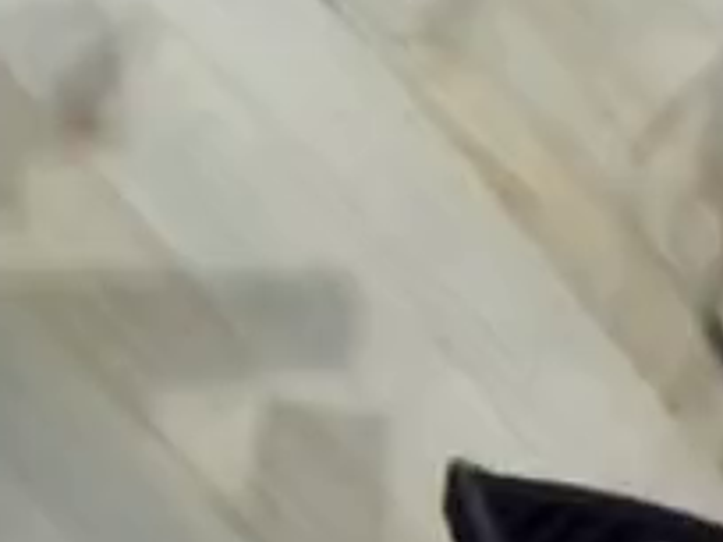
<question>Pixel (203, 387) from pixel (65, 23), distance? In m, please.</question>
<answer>It comes to 0.120m.</answer>
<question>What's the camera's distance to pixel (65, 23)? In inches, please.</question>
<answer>Maybe 15.4in.</answer>
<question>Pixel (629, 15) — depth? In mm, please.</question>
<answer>It's 457mm away.</answer>
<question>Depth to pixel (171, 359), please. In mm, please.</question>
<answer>The depth is 404mm.</answer>
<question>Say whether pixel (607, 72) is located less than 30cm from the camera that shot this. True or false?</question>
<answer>false</answer>
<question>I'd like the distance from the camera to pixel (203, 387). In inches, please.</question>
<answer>About 16.0in.</answer>
